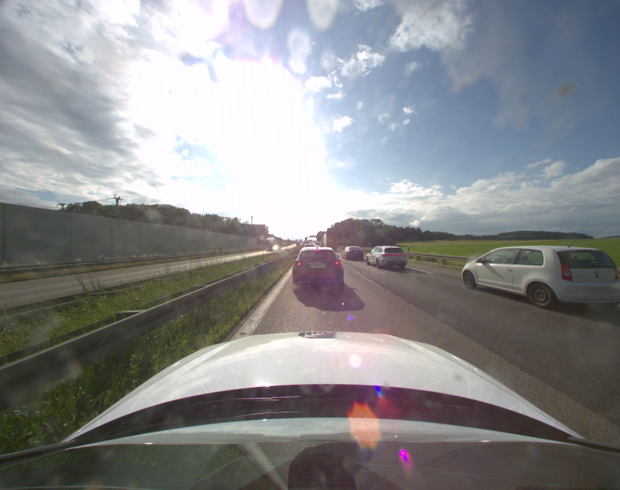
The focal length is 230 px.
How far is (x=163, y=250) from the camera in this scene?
3912 centimetres

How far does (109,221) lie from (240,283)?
31.8 metres

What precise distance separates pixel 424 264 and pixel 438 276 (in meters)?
6.67

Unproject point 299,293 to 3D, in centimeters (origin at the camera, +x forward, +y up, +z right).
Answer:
(757, -160, -49)

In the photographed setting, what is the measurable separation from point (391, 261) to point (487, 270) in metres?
6.92

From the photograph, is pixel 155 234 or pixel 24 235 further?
pixel 155 234

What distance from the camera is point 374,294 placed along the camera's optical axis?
7.10 meters

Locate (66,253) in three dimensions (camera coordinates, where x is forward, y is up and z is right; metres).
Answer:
(23.58, -0.99, -25.22)

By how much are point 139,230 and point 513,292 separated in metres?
41.4

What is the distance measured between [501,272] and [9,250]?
108 feet

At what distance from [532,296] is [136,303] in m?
8.42

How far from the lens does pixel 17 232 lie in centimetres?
1964

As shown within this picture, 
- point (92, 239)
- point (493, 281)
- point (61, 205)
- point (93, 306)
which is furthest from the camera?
point (61, 205)

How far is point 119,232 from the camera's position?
30294mm

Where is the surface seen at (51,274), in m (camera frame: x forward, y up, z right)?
(16.64, -2.15, -18.90)

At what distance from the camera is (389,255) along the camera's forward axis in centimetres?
1406

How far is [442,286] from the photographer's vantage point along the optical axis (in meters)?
8.15

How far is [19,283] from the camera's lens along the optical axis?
13.7 m

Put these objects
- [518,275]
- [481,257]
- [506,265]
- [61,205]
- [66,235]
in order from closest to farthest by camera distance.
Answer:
[518,275], [506,265], [481,257], [66,235], [61,205]

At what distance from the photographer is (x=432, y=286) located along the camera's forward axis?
27.4 feet

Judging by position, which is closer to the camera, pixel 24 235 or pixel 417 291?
pixel 417 291

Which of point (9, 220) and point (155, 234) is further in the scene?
point (155, 234)

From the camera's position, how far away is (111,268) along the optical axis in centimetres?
2137
